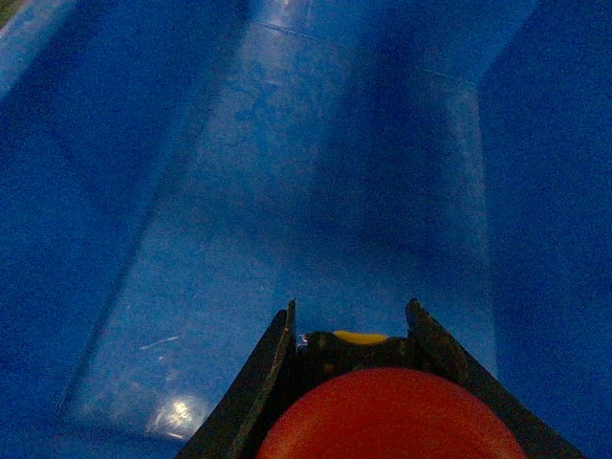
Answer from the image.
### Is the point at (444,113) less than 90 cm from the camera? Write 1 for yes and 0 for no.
1

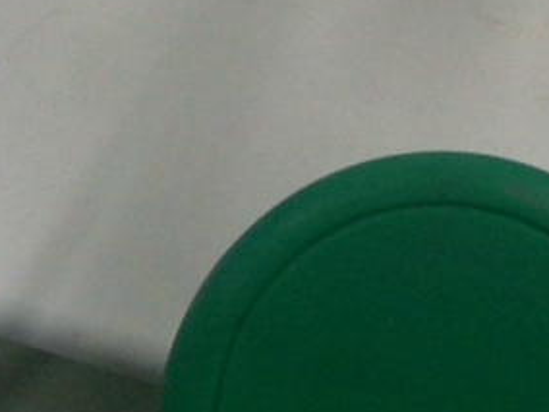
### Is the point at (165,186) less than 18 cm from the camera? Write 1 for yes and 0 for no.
0

